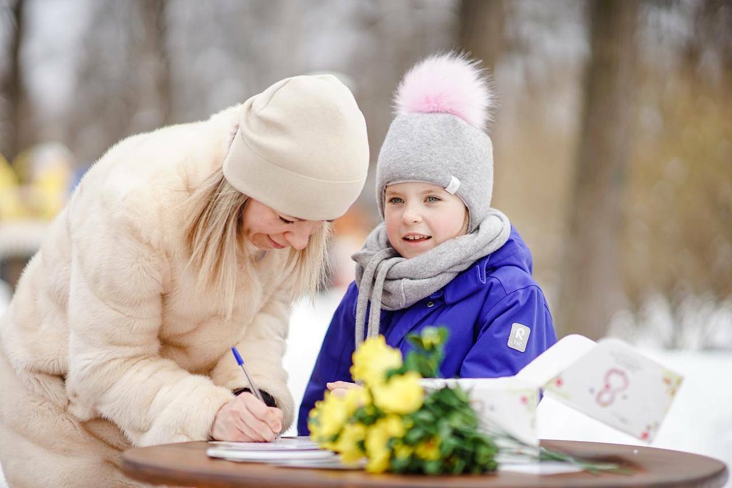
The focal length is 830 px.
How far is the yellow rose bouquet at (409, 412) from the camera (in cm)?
158.4
